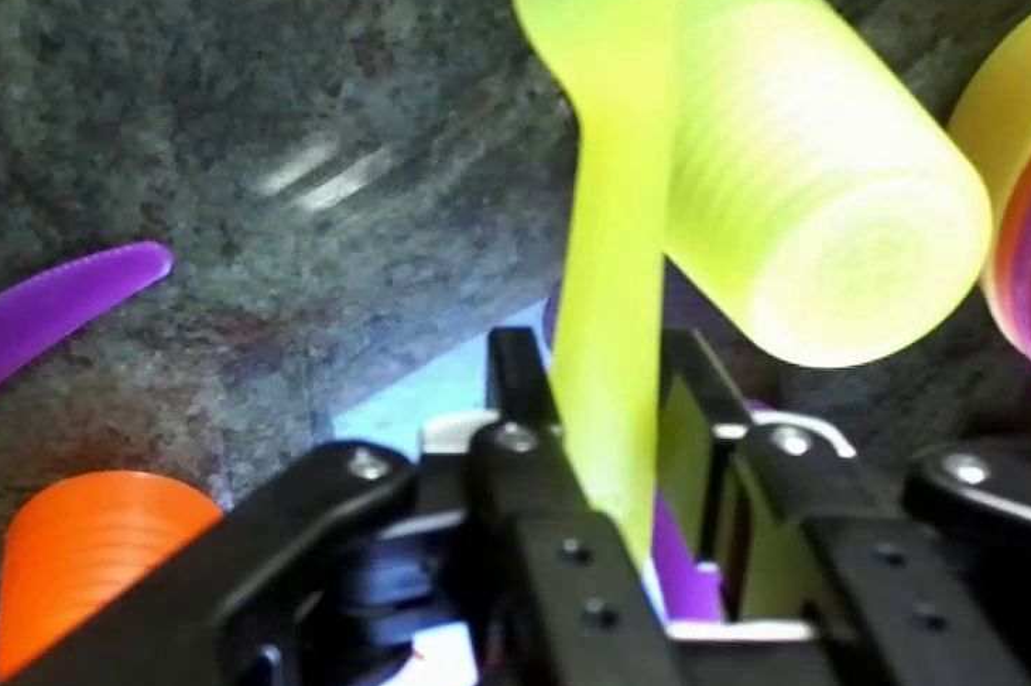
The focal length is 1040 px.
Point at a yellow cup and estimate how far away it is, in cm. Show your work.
Location: (828, 203)
Opposite edges: (688, 274), (899, 80)
Apparent size = sqrt((899 - 688)**2 + (274 - 80)**2) = 287 px
Real size ~ 6.2 cm
Distance = focal length * real size / apparent size = 1040 * 6.2 / 287 = 22.5 cm
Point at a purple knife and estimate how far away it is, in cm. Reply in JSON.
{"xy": [31, 316], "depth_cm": 29.4}
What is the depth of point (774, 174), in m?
0.217
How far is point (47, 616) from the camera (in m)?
0.297
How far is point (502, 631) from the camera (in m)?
0.099
